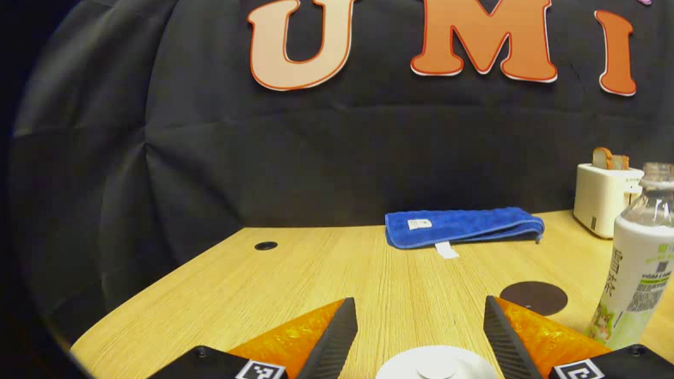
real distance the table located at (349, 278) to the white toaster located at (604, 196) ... 50.3 cm
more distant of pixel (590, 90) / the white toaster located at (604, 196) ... Pixel (590, 90)
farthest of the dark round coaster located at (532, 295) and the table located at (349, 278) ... The table
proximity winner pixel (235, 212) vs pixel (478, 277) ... Pixel (478, 277)
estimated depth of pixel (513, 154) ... 50.4 cm
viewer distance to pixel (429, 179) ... 56.5 cm
